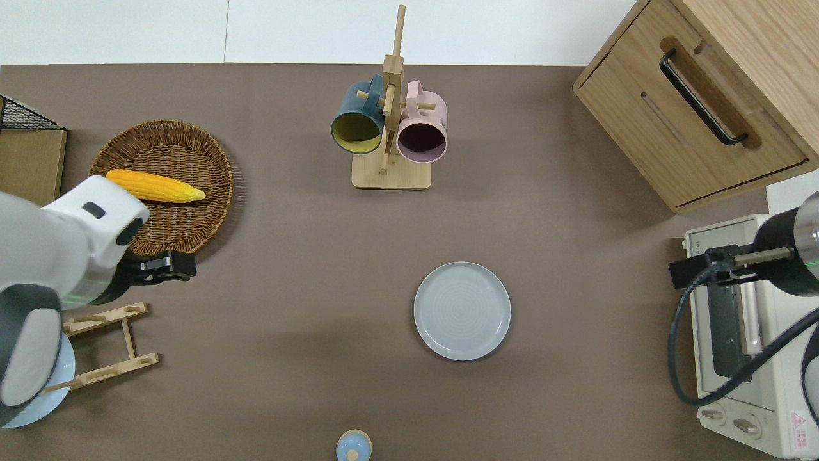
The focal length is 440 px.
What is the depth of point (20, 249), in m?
0.32
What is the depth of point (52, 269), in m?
0.35
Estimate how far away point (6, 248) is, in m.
0.30
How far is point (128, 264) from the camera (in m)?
0.47
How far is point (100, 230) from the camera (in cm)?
40.9
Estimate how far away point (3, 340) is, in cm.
29.8
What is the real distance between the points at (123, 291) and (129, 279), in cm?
1.5
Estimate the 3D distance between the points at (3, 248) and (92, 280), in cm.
10.9
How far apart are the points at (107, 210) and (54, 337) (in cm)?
12.7
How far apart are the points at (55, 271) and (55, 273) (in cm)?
0.2
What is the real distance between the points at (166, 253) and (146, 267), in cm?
2.7
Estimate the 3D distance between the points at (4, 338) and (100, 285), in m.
0.13
